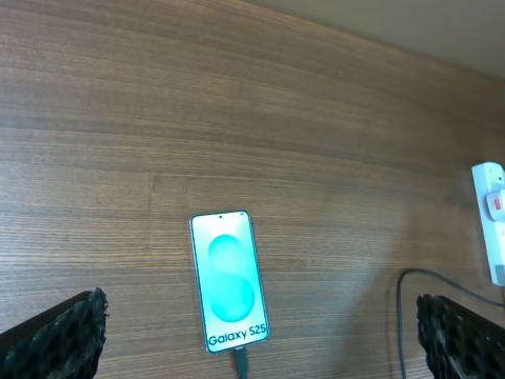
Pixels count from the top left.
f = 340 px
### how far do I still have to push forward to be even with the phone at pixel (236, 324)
19.2 cm

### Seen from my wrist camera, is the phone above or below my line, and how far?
down by 21.6 cm

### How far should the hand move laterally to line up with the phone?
left by 3.4 cm

